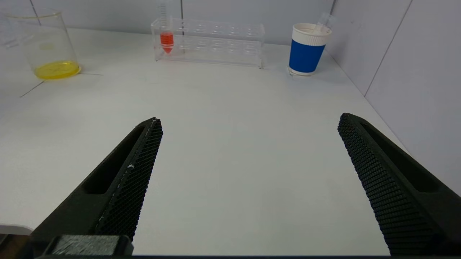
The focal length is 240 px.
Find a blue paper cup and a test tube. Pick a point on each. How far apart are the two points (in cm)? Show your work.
Blue paper cup: at (308, 41), depth: about 45.6 cm
Test tube: at (165, 34), depth: about 49.8 cm
Offset in the image plane: about 29.1 cm
Depth offset = 49.8 - 45.6 = 4.2 cm
Total distance = sqrt(offset in the image plane^2 + depth offset^2) = sqrt(29.1^2 + 4.2^2) = 29.4 cm
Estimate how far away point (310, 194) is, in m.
0.264
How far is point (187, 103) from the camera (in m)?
0.390
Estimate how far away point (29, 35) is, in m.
0.370
